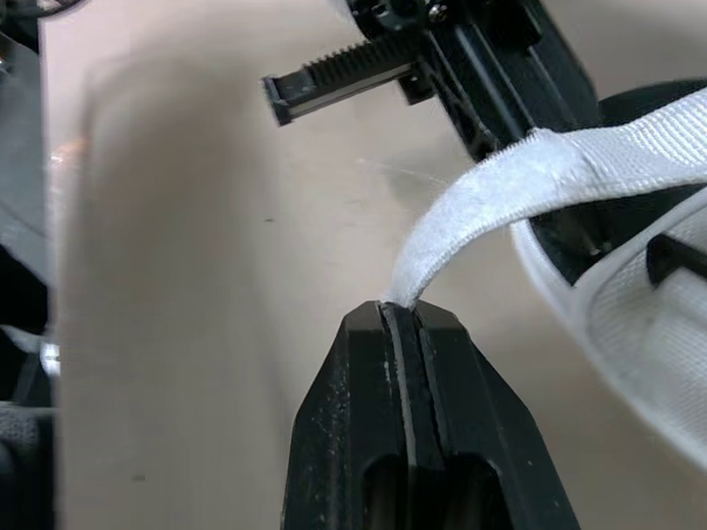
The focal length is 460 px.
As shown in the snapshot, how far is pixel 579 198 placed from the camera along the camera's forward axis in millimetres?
73

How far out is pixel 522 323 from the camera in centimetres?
12.2

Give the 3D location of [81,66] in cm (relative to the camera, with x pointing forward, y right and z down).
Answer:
(28.0, -16.7, -12.2)

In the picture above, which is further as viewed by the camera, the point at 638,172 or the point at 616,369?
the point at 616,369

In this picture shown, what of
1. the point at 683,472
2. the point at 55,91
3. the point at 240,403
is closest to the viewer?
the point at 683,472

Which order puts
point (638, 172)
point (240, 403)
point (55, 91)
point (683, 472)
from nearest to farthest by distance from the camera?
point (638, 172) < point (683, 472) < point (240, 403) < point (55, 91)

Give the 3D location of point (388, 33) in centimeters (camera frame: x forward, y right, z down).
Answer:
(13.5, 1.0, -6.8)

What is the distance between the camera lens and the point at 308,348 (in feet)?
0.463

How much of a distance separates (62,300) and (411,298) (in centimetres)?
16.4

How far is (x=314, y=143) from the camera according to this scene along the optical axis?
0.188 metres

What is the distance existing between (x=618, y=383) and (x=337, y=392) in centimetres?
7.3

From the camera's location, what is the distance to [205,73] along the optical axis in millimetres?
240

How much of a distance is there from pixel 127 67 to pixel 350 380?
0.276m

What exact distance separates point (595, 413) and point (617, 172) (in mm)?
62

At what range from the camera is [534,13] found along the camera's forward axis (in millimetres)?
104

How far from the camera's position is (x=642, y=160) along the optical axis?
76 millimetres

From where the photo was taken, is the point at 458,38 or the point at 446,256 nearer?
the point at 446,256

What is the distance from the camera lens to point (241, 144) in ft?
0.658

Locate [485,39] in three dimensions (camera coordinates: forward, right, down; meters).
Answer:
(0.109, 0.031, -0.054)

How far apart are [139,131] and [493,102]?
18.8cm

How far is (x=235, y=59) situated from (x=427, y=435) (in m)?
0.232

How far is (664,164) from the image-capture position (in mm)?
76

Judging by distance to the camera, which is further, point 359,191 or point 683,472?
point 359,191
